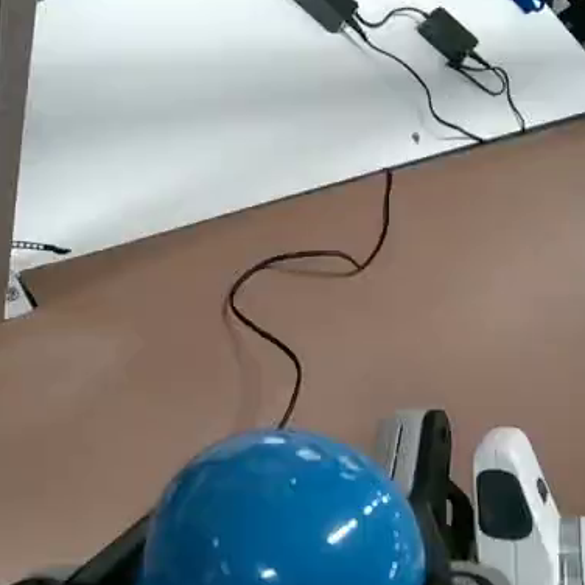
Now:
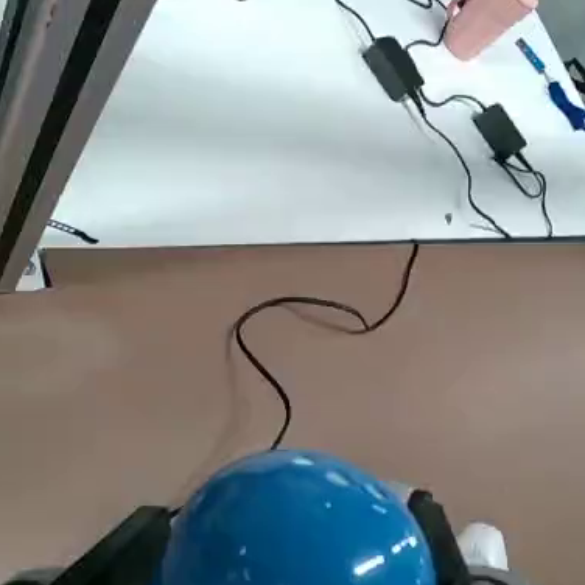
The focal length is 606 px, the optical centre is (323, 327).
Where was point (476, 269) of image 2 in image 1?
[456, 182]
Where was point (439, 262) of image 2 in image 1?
[416, 183]
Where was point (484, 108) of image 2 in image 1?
[427, 15]
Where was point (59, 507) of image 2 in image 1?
[104, 512]
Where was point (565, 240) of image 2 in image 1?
[540, 129]
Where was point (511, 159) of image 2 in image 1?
[466, 61]
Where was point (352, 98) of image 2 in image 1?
[287, 41]
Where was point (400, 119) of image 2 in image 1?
[342, 49]
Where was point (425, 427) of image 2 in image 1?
[439, 349]
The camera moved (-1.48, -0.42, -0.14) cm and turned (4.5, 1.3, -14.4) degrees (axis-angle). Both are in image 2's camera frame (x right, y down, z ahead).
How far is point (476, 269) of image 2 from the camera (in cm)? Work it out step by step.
Same point in image 1: (456, 182)
Lens distortion: small
Without the rotation = (456, 182) rotated by (-4.5, -1.3, 14.4) degrees = (465, 267)
Parallax in x = 465 − 476 = -11 px
Pixels from centre = 465 − 323 = 142 px
Depth = (focal length × move right − pixels from centre × move ahead) / parallax = (606 × (-1.48) − 142 × (-0.14)) / (-11) = (-896.88 − (-19.88)) / (-11) = -877 / (-11) = 79.7 cm
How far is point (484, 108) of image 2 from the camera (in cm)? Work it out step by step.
Same point in image 1: (427, 15)
Lens distortion: small
Without the rotation = (427, 15) rotated by (-4.5, -1.3, 14.4) degrees = (475, 106)
Parallax in x = 475 − 484 = -9 px, too small to triangulate
Estimated depth ≈ 100.1 cm
